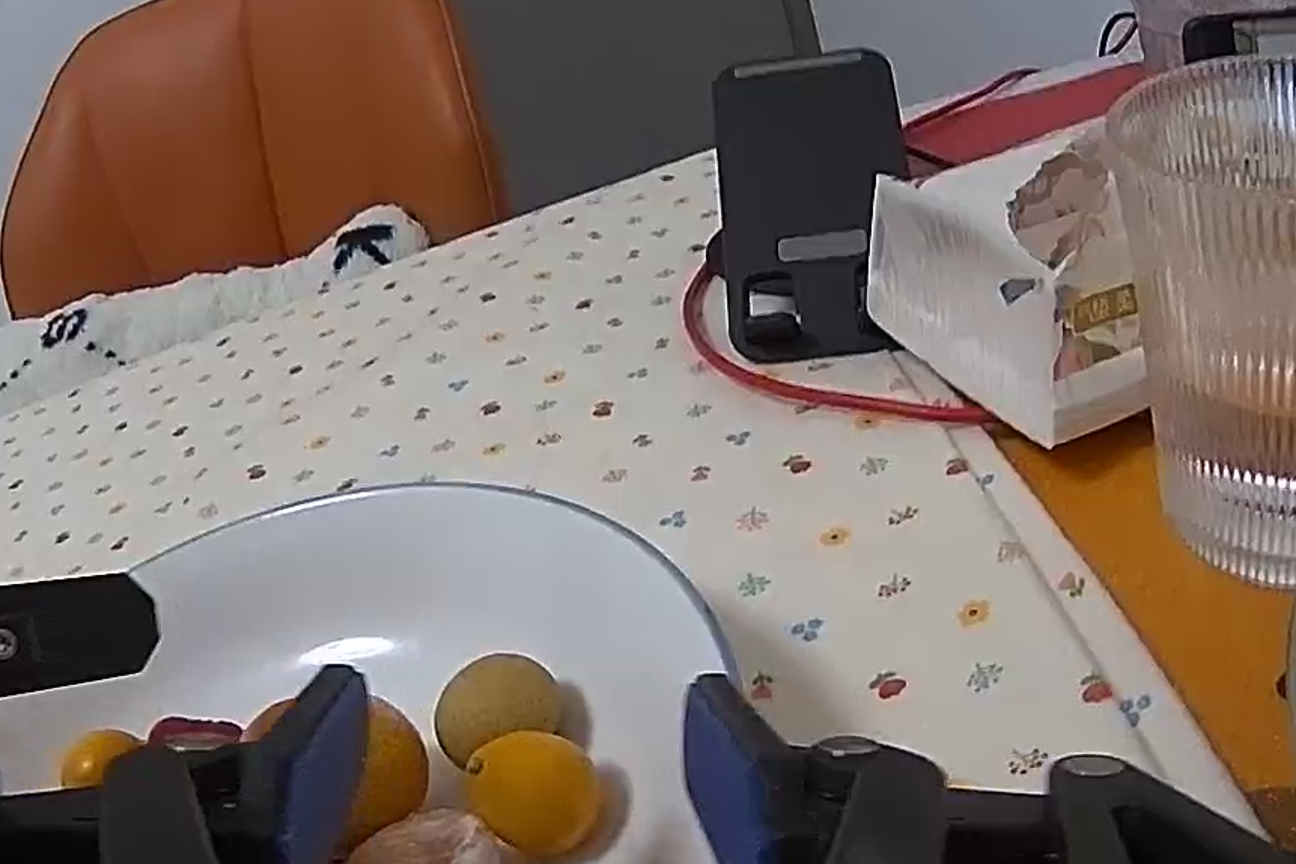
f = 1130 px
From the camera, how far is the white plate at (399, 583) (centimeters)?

It's roughly 27.5 cm from the lens.

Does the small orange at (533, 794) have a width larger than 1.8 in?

No.

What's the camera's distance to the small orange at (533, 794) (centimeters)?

It's about 20.0 cm away.

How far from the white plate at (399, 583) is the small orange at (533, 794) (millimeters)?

That's roughly 86 mm.

